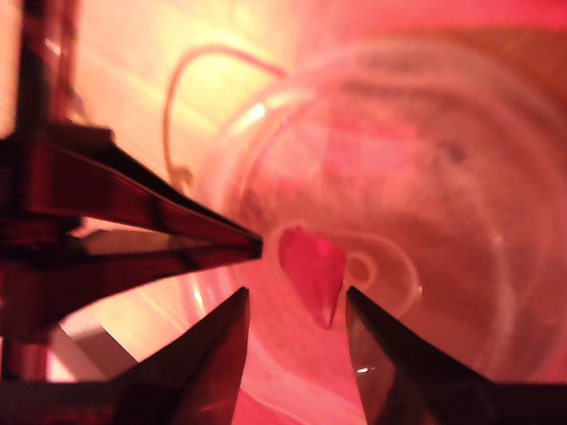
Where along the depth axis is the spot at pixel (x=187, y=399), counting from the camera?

about 7.7 centimeters

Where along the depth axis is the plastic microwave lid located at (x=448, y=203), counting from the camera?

about 18.0 centimeters

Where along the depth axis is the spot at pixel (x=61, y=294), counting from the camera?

about 14.6 centimeters

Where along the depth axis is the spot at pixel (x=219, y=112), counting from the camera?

about 23.5 centimeters

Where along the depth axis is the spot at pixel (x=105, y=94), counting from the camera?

about 27.9 centimeters

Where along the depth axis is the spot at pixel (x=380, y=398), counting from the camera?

about 9.6 centimeters

